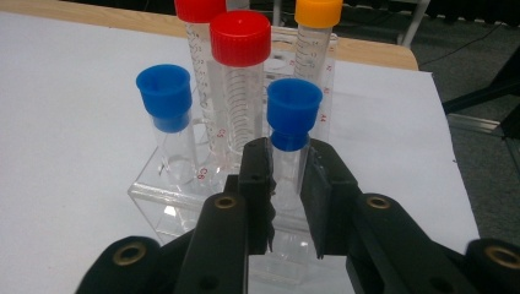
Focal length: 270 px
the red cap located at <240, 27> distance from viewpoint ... 8.6 centimetres
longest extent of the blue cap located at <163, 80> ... 2.2 centimetres
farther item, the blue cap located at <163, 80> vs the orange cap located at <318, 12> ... The orange cap
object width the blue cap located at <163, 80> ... 1.4 centimetres
